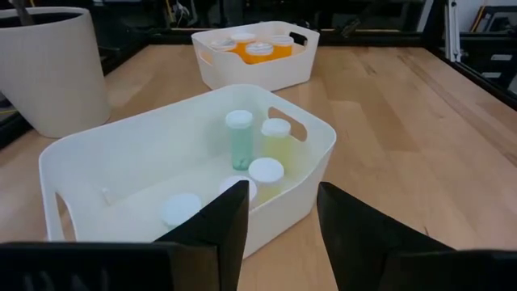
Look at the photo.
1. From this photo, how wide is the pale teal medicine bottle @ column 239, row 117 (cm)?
2.2
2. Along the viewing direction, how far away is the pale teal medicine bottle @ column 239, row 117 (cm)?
26.2
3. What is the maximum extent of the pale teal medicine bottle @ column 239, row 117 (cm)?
6.7
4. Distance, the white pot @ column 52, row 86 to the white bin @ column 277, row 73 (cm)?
30.8
